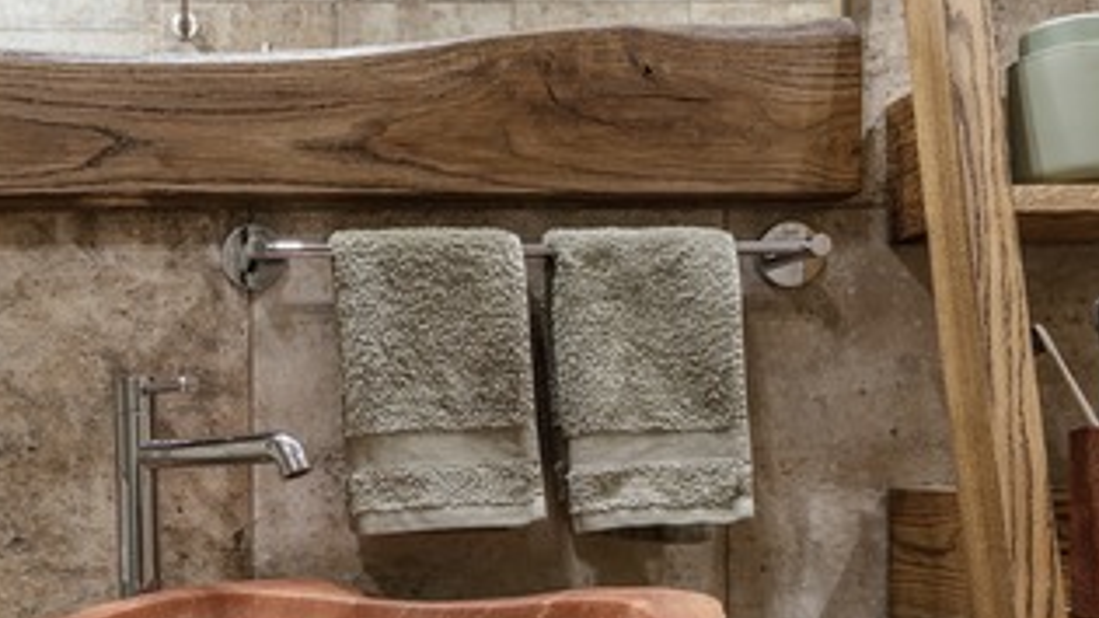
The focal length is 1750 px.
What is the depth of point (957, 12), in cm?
113.4
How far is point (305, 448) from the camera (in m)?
1.27
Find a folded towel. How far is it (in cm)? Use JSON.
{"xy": [437, 378], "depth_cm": 120.0}
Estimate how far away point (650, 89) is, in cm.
125.3
